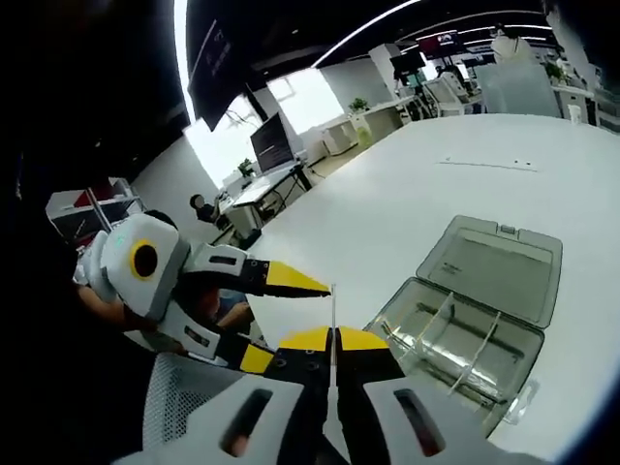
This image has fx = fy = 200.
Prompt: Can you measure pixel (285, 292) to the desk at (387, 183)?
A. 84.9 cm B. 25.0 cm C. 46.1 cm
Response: C. 46.1 cm

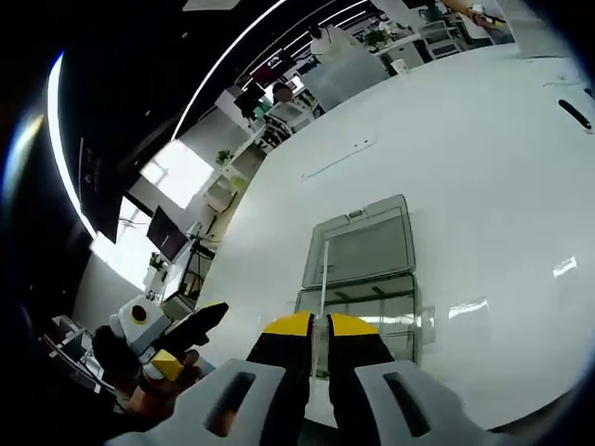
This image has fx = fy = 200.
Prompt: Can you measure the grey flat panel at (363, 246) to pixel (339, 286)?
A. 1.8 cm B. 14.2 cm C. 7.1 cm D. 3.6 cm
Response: C. 7.1 cm

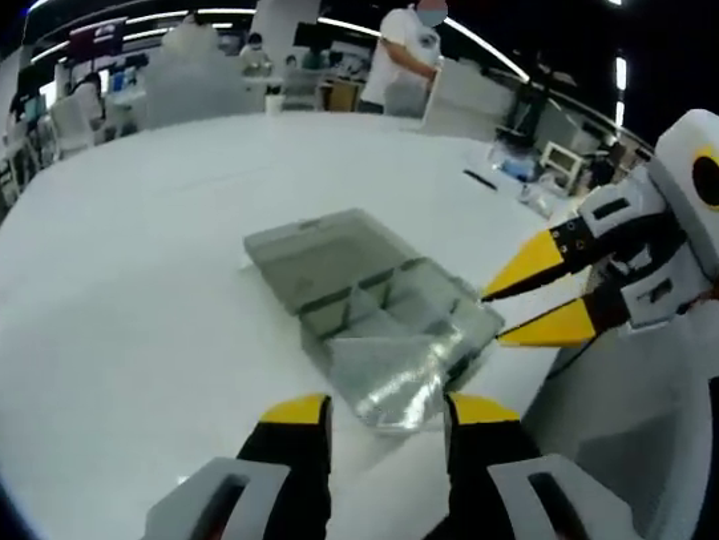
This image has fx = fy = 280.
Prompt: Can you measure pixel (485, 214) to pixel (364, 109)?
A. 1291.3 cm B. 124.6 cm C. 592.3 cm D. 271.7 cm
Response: B. 124.6 cm

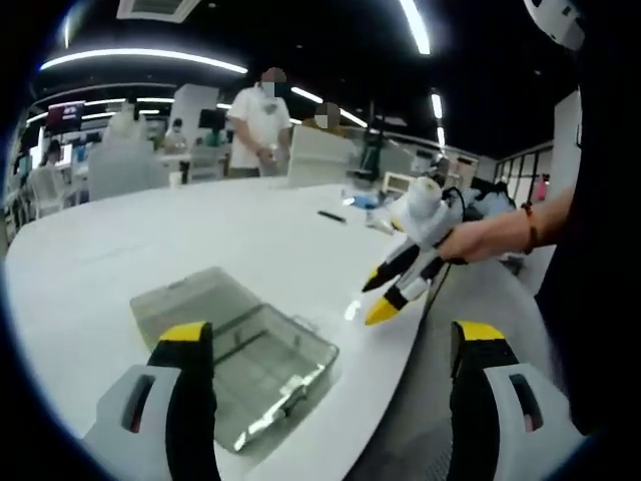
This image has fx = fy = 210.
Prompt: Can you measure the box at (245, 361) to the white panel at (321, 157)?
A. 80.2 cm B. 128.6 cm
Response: B. 128.6 cm

